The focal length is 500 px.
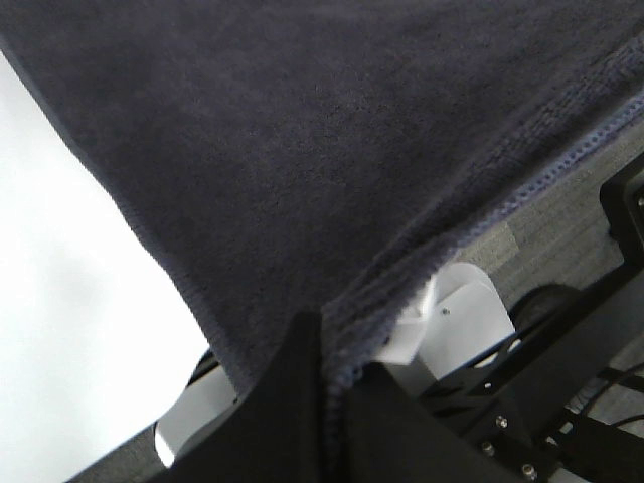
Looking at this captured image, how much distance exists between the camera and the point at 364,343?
90 millimetres

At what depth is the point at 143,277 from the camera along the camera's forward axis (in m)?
0.331

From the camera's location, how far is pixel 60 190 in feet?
1.027

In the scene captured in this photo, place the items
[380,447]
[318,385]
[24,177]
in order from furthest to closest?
1. [24,177]
2. [318,385]
3. [380,447]

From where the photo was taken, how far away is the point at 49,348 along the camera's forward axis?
1.020 ft

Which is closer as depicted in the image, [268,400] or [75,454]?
[268,400]

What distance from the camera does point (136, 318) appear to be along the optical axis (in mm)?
330

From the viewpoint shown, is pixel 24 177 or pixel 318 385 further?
pixel 24 177

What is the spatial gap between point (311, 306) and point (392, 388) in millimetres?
41

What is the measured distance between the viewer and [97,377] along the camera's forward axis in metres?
0.321

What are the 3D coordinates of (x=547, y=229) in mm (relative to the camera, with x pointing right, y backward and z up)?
(632, -1389, -29)

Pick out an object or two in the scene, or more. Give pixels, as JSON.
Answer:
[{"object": "towel", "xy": [303, 152]}]

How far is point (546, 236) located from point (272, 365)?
1.446 metres

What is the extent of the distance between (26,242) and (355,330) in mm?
284

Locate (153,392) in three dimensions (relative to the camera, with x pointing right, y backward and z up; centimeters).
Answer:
(-11.1, -33.4, -11.6)

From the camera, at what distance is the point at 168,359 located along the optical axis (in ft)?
1.108

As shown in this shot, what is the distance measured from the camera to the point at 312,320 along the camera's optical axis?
0.110 meters

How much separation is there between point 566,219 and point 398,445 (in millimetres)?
1512
